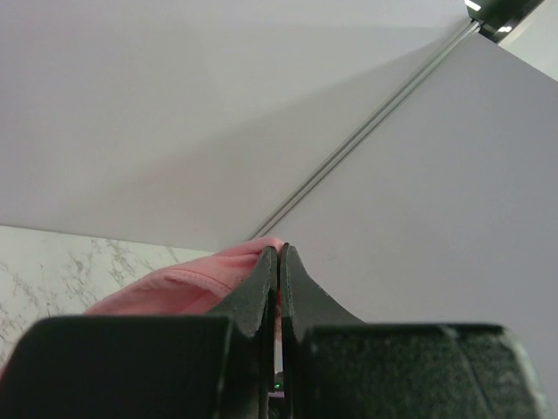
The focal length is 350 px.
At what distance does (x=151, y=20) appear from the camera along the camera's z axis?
20.34 inches

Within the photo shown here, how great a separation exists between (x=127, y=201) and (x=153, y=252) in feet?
0.602

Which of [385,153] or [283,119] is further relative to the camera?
[385,153]

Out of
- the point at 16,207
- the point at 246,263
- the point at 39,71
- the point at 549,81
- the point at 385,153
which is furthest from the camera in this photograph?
the point at 385,153

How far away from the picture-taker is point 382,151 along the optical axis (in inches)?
36.42

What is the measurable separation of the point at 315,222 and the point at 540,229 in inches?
20.89

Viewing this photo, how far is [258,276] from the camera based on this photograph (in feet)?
0.349

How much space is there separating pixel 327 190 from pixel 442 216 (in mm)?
320

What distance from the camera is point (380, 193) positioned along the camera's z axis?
2.982 feet

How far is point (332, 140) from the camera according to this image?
940 mm

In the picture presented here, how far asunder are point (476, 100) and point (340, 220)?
1.445 feet

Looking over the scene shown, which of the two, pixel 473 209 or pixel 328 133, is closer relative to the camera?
pixel 473 209

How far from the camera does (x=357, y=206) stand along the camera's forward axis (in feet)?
3.080

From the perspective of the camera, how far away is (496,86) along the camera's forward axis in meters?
0.788

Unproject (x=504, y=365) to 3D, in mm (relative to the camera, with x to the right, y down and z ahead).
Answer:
(20, 14, 30)

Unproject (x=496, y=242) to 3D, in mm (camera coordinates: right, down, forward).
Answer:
(466, 69, 733)

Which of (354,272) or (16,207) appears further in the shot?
(354,272)

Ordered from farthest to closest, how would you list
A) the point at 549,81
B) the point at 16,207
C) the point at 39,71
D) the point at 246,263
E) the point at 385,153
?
the point at 385,153, the point at 549,81, the point at 16,207, the point at 39,71, the point at 246,263

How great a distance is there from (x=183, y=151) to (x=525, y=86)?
75.8 cm

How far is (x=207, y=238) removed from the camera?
3.339ft

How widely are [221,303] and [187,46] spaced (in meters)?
0.580

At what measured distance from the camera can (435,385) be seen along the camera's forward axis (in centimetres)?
2.9

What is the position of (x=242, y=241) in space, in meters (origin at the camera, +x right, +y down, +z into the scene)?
(-0.119, 0.101, 1.123)
